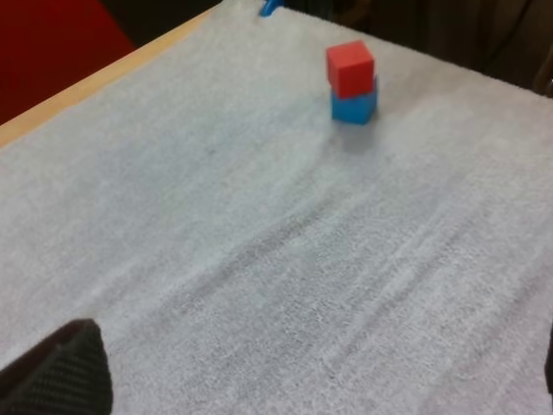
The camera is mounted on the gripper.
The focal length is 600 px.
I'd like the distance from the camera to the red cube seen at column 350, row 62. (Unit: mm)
582 millimeters
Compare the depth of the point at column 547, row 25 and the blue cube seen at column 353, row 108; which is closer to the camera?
The blue cube seen at column 353, row 108
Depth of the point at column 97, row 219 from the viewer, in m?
0.536 meters
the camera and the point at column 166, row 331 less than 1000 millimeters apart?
Yes
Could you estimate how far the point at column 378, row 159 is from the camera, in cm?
56.5 centimeters
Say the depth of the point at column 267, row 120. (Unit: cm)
61.8 centimeters
